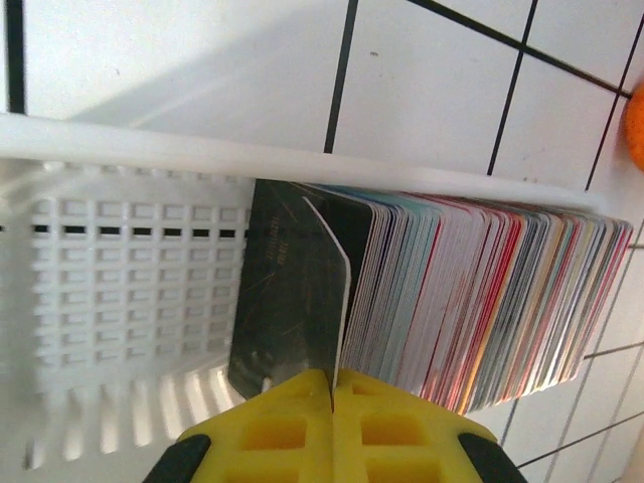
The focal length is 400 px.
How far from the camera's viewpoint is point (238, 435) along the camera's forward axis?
65 mm

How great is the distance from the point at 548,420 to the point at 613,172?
0.21 m

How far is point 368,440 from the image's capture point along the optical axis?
0.231ft

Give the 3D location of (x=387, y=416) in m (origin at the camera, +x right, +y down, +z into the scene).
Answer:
(0.012, 0.030, 0.070)

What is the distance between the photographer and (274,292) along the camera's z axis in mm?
128

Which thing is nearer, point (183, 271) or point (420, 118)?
point (183, 271)

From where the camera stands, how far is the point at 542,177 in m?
0.23

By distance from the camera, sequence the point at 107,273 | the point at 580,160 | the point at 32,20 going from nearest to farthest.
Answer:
1. the point at 32,20
2. the point at 107,273
3. the point at 580,160

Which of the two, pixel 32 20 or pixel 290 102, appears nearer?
pixel 32 20

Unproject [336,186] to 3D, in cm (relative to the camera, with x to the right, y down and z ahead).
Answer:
(0.5, -1.8, 12.1)

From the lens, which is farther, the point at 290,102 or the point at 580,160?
the point at 580,160

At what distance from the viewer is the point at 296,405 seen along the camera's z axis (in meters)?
0.07

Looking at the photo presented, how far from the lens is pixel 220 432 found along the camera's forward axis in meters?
0.07

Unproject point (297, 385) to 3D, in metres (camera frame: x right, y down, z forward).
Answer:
(-0.005, 0.029, 0.081)

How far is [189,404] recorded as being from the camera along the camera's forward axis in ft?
0.50

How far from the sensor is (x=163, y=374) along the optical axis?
0.491ft

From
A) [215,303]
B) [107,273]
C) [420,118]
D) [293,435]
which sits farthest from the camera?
[420,118]

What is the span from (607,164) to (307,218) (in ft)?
0.82

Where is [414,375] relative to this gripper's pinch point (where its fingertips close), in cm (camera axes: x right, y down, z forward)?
(2.9, 1.0, 4.1)

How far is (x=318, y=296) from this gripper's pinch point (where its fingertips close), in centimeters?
2.3

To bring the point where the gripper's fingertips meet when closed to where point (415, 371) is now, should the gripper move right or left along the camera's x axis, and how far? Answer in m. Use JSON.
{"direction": "right", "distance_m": 0.029}

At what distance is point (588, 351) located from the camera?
1.099 feet

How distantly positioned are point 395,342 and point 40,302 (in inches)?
4.36

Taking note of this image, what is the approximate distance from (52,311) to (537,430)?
0.36 meters

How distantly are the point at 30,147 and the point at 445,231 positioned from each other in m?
0.11

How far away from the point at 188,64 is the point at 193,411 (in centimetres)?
12.5

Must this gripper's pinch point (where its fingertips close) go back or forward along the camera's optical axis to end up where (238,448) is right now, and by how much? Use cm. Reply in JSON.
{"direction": "back", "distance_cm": 3.2}
